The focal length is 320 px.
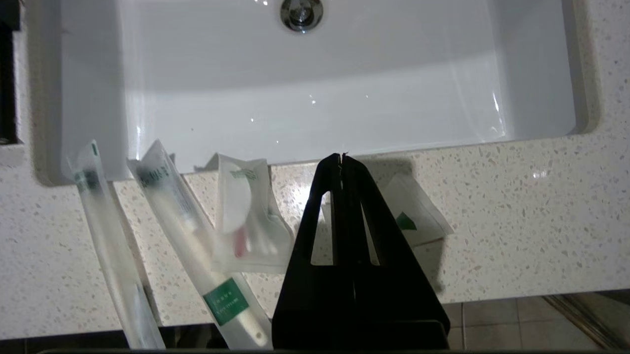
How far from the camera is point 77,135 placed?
1.117 feet

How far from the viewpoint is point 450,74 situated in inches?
16.18

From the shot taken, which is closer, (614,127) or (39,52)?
(614,127)

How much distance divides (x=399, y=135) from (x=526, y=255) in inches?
7.98

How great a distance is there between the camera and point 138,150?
415 millimetres

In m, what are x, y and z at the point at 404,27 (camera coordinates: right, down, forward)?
(0.119, -0.199, 0.425)

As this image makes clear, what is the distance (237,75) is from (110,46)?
15.9 cm

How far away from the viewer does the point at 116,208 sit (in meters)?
0.281

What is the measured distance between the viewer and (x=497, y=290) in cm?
26.0

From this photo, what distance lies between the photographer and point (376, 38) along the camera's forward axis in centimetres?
42.9

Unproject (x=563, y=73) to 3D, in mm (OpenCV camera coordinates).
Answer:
(231, -97, 295)

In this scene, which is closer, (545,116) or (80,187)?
(80,187)

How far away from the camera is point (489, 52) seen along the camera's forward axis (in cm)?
40.2

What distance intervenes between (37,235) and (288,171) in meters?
0.233

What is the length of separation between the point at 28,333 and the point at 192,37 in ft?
1.234

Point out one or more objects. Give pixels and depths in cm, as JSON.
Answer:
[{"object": "small pouch", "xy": [243, 216], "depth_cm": 26.2}]

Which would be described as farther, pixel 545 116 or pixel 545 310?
pixel 545 310

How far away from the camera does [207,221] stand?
275mm
